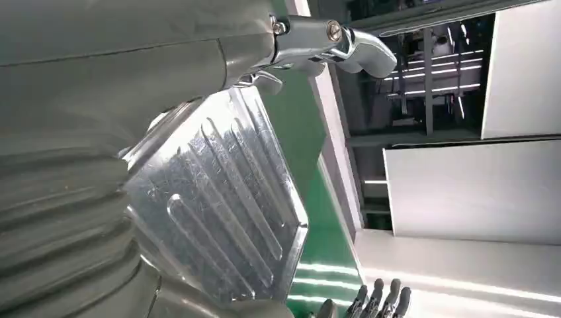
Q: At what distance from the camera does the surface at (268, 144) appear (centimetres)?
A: 37.0 centimetres.
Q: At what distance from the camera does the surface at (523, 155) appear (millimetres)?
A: 2017 millimetres.
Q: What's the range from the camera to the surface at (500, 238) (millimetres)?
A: 2338 millimetres.
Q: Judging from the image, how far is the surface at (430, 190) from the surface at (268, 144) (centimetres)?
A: 240.5 centimetres.
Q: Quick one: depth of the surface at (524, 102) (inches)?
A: 74.4 inches.
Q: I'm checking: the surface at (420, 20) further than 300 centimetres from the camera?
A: No.
